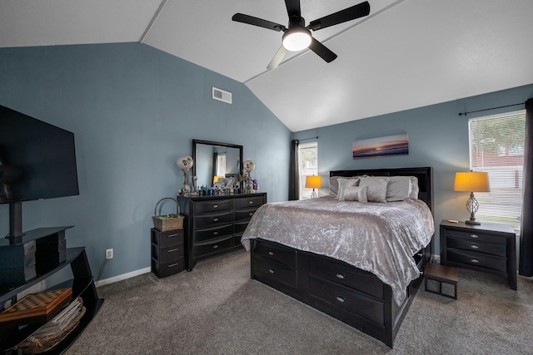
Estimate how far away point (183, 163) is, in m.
3.182
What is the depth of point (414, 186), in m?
3.219
